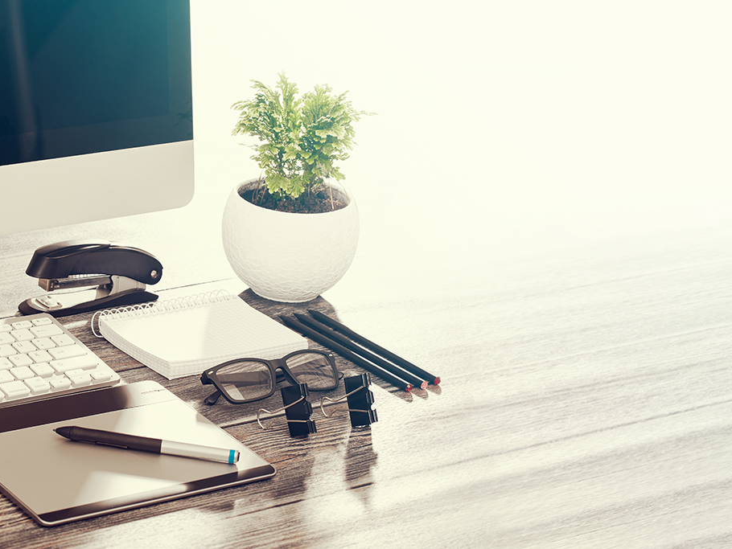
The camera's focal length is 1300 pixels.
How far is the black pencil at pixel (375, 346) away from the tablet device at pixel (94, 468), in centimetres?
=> 28 cm
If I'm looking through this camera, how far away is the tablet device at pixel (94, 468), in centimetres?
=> 83 cm
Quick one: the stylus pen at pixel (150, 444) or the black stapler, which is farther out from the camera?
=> the black stapler
